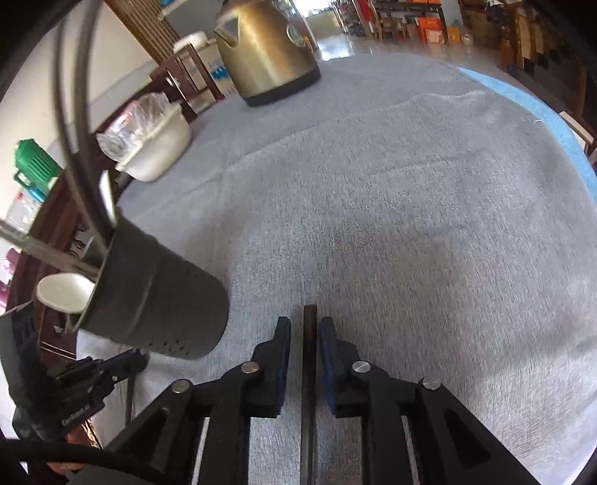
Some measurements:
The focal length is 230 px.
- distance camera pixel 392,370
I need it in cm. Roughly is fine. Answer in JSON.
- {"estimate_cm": 11}
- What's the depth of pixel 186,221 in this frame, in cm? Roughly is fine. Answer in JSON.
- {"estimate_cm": 24}
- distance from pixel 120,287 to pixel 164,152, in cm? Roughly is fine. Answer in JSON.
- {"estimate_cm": 37}
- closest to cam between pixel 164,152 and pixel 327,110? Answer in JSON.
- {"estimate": "pixel 327,110"}
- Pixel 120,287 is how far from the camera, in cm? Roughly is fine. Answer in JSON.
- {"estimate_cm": 9}
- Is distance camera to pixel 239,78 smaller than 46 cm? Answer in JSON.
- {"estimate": true}
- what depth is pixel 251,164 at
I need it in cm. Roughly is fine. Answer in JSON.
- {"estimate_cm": 24}
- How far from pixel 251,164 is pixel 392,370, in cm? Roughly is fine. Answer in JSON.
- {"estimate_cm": 24}
